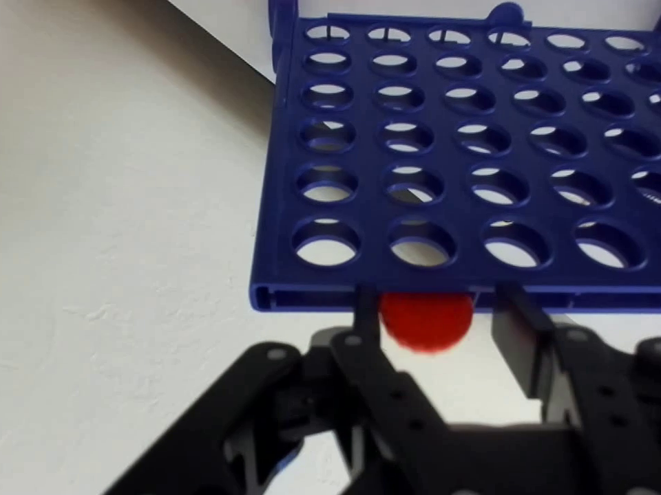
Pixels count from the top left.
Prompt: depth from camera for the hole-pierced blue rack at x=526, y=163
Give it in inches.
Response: 8.2

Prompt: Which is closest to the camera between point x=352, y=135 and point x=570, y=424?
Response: point x=570, y=424

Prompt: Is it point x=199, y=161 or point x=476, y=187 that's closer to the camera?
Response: point x=476, y=187

